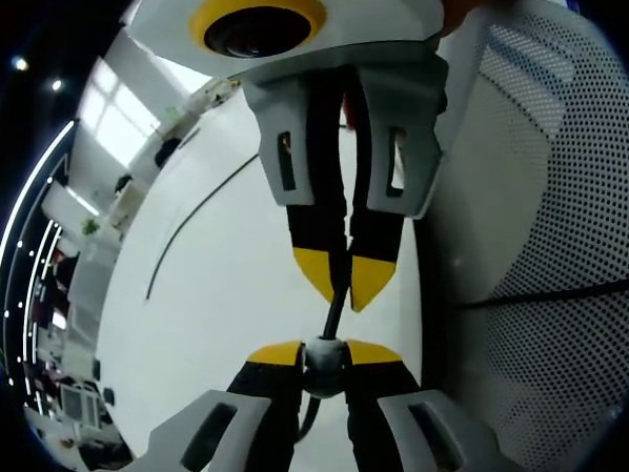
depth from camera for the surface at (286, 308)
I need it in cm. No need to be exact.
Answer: 24 cm
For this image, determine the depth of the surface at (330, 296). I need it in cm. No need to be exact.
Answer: 12 cm
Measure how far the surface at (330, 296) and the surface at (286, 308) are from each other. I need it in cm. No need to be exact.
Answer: 14 cm
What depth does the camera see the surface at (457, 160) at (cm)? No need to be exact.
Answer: 23 cm
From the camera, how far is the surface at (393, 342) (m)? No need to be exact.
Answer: 0.17 m
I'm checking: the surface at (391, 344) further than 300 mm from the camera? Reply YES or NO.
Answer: NO
